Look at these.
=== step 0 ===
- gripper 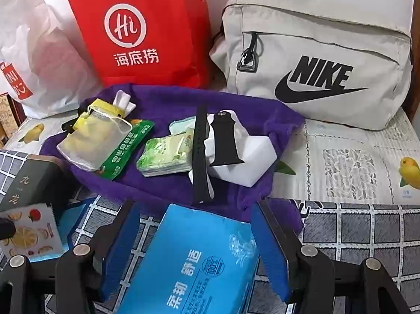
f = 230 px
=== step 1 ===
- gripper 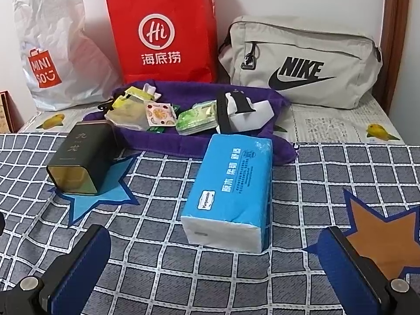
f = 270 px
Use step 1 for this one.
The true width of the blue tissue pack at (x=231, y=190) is 9 cm.
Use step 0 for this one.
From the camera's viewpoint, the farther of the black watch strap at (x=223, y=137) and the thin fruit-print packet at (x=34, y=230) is the black watch strap.
